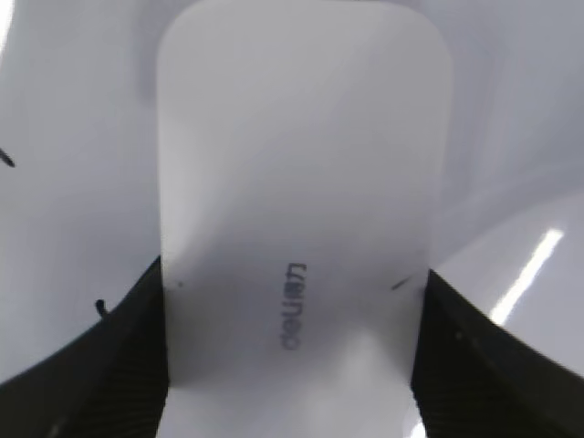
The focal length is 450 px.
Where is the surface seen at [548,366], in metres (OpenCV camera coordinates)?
(0.042, 0.027, 0.074)

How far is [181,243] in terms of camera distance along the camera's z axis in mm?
100

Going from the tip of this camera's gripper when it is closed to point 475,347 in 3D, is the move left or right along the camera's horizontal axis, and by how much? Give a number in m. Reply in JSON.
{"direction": "right", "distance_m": 0.033}

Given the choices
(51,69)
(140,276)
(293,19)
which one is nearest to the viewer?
(293,19)

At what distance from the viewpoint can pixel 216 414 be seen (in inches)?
4.44

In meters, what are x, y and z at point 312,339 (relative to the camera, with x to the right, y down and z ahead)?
(0.004, 0.032, 0.105)

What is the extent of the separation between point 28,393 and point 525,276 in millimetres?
131

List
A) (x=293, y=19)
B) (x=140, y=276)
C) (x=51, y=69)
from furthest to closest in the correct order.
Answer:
(x=140, y=276) > (x=51, y=69) > (x=293, y=19)

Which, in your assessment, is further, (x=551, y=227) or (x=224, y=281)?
(x=551, y=227)

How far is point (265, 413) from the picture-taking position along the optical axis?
4.43 inches

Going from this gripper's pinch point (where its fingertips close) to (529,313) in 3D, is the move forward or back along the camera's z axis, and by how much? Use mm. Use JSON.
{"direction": "forward", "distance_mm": 22}

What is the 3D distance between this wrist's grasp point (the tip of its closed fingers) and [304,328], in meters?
0.02

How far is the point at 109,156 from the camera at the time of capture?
0.399ft

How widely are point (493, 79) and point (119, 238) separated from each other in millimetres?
112

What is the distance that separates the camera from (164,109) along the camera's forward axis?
9.6 cm

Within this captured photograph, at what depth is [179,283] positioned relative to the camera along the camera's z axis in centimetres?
10.3

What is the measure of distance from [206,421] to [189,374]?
0.046ft

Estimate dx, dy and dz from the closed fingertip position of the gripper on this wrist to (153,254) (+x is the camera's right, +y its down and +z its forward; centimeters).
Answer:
(-4.0, -1.0, 1.2)

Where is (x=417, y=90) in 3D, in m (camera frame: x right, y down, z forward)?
(0.026, -0.023, 0.094)

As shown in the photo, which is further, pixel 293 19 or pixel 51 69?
pixel 51 69

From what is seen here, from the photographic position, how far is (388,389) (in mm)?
111

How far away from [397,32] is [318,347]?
0.236 feet

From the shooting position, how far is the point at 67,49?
0.11 m

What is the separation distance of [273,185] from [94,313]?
0.08 metres

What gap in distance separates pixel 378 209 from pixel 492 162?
0.154 ft

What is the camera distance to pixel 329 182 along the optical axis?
0.315 feet

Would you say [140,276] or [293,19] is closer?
[293,19]
